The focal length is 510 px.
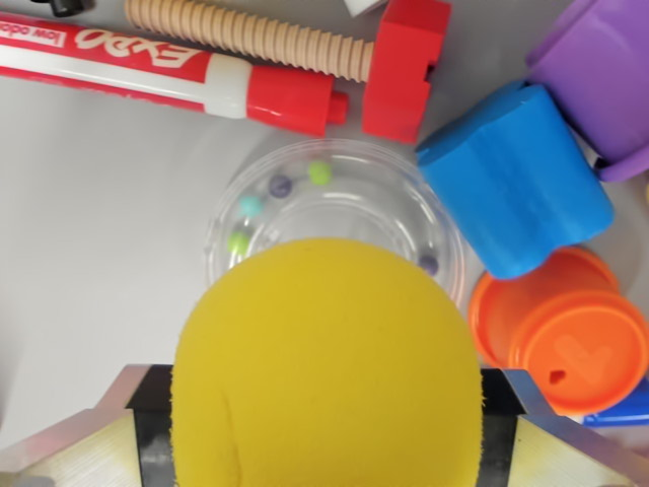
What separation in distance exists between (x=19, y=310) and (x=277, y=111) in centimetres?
12.1

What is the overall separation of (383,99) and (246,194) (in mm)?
57

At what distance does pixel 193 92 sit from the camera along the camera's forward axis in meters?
0.14

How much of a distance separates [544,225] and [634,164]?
1.00 inches

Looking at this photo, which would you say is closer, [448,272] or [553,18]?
[553,18]

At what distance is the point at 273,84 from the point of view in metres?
0.14

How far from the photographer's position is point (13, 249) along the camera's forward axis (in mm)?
178

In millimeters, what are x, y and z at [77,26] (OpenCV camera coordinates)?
(-71, -61, 145)

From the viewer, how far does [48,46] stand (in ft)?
0.47

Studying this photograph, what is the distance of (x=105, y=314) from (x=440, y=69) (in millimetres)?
141

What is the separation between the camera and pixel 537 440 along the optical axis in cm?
8.4

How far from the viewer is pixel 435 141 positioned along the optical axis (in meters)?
0.15

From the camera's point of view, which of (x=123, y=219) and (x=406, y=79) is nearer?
(x=406, y=79)

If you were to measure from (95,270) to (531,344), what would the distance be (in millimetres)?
144

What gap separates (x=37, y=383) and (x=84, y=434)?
142 mm

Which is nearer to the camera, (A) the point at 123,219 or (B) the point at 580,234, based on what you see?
(B) the point at 580,234

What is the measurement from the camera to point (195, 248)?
0.18 m

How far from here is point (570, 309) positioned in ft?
0.48

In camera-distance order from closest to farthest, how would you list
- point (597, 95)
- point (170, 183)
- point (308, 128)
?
point (597, 95) < point (308, 128) < point (170, 183)

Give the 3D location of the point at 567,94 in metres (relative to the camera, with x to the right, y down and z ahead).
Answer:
(0.057, -0.037, 0.127)

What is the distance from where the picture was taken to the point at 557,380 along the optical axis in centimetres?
15.4

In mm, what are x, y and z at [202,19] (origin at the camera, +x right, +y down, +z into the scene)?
(-36, -62, 143)

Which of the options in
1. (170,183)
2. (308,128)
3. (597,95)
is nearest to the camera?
(597,95)
